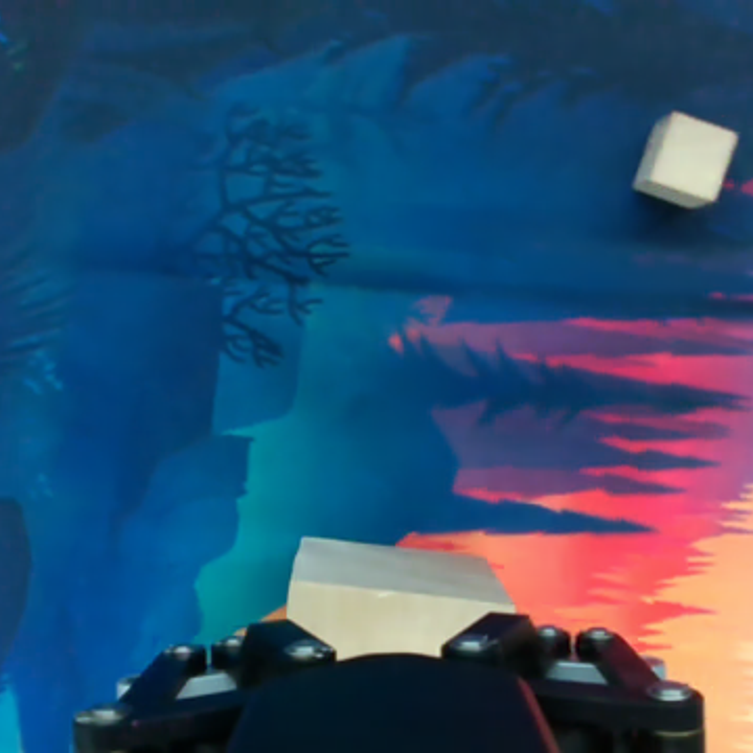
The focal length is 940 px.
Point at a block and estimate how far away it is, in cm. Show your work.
Position in the image: (691, 145)
Edge pixels: (672, 201), (700, 120)
Size in the image = √((700 − 672)² + (201 − 120)²) = 86 px
True size ≈ 2.4 cm
Depth = focal length × true size / size in the image = 940 × 2.4 / 86 = 26.2 cm
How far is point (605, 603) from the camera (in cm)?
30.7
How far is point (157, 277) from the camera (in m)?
0.295
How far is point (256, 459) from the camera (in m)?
0.301
